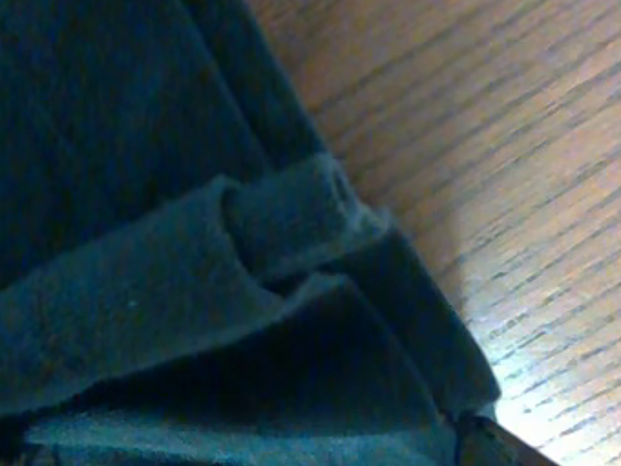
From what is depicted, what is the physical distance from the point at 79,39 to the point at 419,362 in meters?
0.065

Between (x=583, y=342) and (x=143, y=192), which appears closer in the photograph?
(x=143, y=192)

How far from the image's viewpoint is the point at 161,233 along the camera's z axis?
0.074 metres

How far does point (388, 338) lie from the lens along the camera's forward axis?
88mm

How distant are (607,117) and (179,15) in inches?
2.36

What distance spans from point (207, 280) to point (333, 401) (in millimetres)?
28

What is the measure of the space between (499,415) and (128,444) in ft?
0.199

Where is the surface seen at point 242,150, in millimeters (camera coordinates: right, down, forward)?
(-9, -11, 78)

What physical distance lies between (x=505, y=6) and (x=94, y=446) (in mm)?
85

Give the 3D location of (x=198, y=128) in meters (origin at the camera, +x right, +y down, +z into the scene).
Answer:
(-0.015, -0.014, 0.077)

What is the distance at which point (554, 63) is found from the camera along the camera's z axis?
0.084 metres

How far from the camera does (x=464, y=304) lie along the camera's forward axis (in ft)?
0.308

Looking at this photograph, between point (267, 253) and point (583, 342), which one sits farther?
point (583, 342)

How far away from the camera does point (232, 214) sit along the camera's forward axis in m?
0.075

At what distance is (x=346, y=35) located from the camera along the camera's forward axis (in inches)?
3.10

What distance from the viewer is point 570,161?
0.088 m

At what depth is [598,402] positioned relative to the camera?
0.103 meters

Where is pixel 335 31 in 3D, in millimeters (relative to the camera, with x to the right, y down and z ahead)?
(3, -26, 78)

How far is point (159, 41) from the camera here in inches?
2.89

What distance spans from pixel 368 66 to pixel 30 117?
4.5cm
